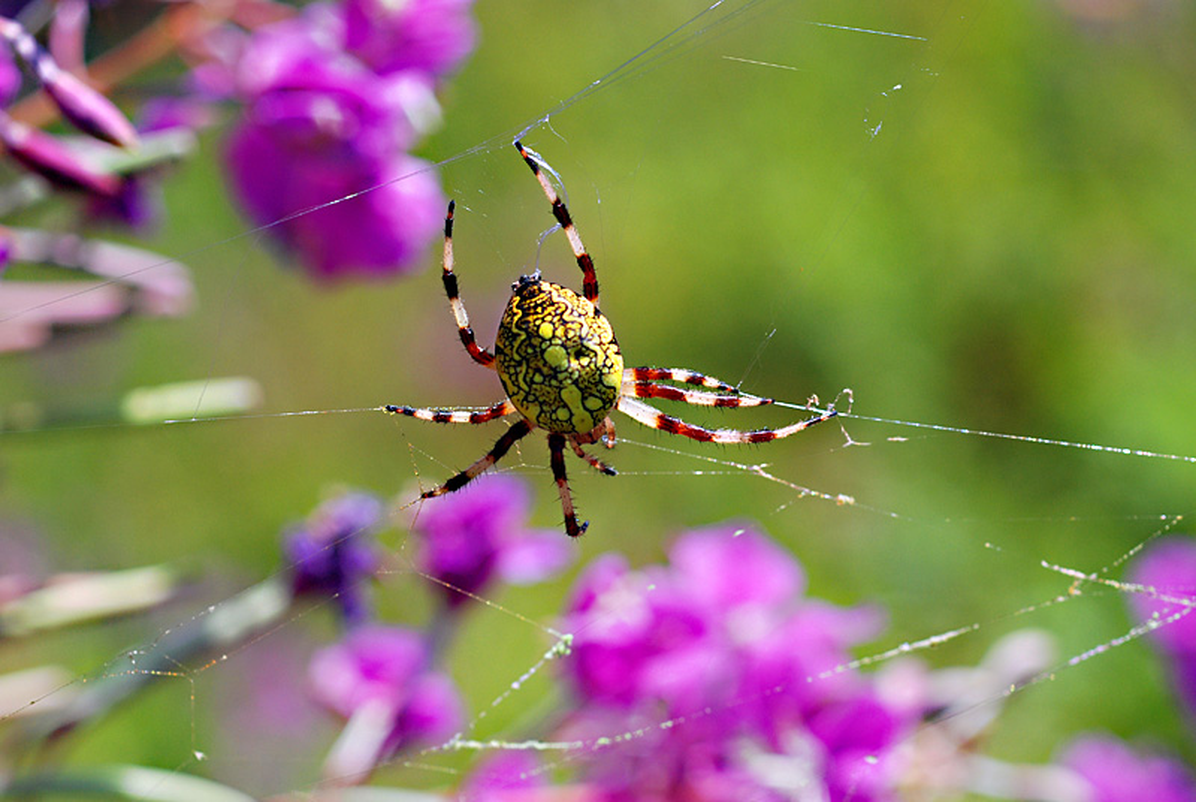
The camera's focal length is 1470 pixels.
**Can you tell me whether the surface at (541, 546) or the surface at (102, 168) is closer to the camera?**
The surface at (102, 168)

**The purple flower @ (486, 539) from the spider @ (571, 370), distance? In inches, please.**
0.7 inches

**Could you estimate how far the purple flower @ (486, 539) is from the camera? In inches, please.**
5.0 inches

**I'm wondering how far the surface at (102, 168) is from the surface at (541, 546). In inches, please.**
1.9 inches

**Estimate depth: the spider @ (571, 370). In inches, please.**
4.8 inches

